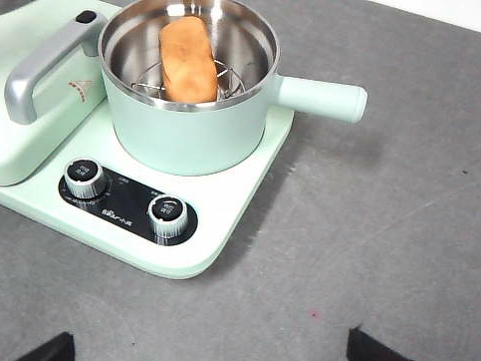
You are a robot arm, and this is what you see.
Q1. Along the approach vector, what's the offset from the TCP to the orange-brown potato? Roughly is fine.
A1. 31 cm

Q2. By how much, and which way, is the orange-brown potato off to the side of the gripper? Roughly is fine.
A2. left by 2 cm

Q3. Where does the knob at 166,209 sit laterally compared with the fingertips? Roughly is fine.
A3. left by 4 cm

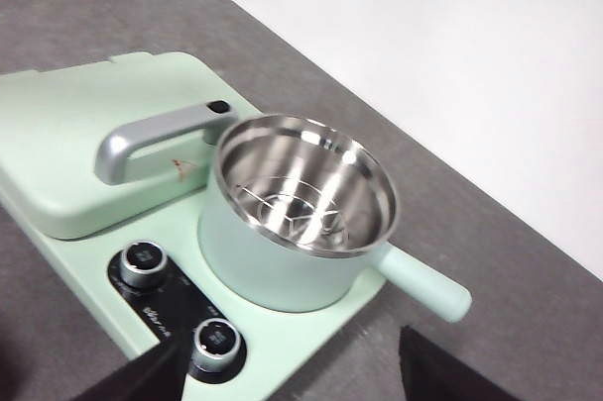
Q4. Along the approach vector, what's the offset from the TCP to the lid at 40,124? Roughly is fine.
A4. 28 cm

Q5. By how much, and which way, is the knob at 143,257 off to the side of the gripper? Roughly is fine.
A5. left by 11 cm

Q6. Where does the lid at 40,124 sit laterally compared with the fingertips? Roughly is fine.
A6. left by 21 cm

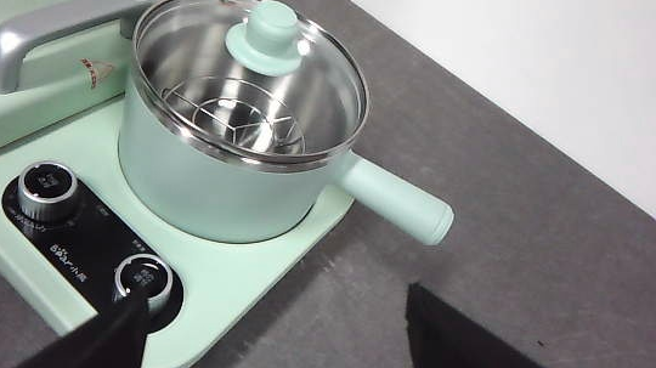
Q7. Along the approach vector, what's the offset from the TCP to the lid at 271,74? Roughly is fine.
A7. 22 cm

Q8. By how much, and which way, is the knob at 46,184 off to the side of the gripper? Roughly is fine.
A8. left by 14 cm

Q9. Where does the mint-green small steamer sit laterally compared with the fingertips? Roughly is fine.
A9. left by 2 cm

